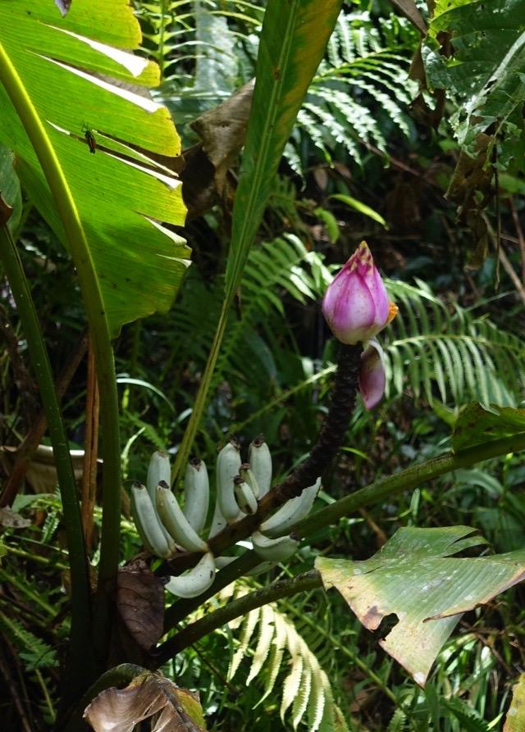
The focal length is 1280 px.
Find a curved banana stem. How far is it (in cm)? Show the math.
Pixel: (234, 612)
Edge pixels: (155, 653), (316, 571)
Size in the image = sqrt((316 - 155)^2 + (653 - 571)^2) = 181 px
Actual size: about 17.5 cm
Distance = focal length * actual size / size in the image = 1280 * 17.5 / 181 = 123.8 cm
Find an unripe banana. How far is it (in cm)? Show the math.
Pixel: (155, 478)
Edge pixels: (157, 450), (168, 542)
Size in the image = sqrt((168 - 157)^2 + (542 - 450)^2) = 93 px
Actual size: about 9.3 cm
Distance = focal length * actual size / size in the image = 1280 * 9.3 / 93 = 128.0 cm
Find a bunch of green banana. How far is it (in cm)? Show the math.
Pixel: (228, 509)
Edge pixels: (136, 524), (317, 494)
Size in the image = sqrt((317 - 136)^2 + (524 - 494)^2) = 183 px
Actual size: about 18.2 cm
Distance = focal length * actual size / size in the image = 1280 * 18.2 / 183 = 127.3 cm
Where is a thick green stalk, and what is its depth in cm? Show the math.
Pixel: (202, 390)
Edge pixels: (175, 480), (231, 290)
Size in the image = sqrt((231 - 175)^2 + (480 - 290)^2) = 198 px
Actual size: about 21.3 cm
Distance = focal length * actual size / size in the image = 1280 * 21.3 / 198 = 137.7 cm
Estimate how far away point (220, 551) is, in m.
1.302
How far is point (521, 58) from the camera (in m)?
1.310
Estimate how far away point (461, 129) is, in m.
1.302
